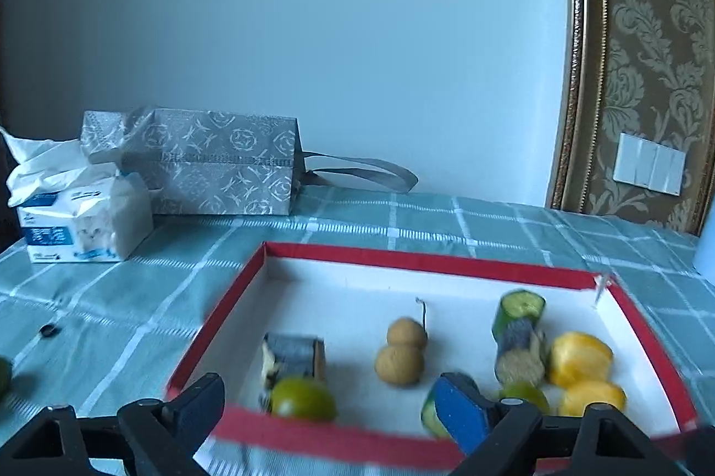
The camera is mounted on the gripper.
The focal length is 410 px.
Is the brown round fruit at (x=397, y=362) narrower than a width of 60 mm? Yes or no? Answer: yes
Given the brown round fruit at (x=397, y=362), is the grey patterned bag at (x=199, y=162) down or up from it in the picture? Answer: up
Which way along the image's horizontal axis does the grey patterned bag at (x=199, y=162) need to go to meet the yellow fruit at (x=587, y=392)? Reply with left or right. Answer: right
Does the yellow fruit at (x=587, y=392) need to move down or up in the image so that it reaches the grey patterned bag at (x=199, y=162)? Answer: up
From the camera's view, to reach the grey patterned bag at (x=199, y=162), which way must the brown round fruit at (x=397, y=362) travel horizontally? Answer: left
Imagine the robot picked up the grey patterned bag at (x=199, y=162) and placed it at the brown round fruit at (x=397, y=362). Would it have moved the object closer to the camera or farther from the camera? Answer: closer
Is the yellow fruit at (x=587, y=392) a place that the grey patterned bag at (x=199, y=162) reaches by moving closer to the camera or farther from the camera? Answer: closer
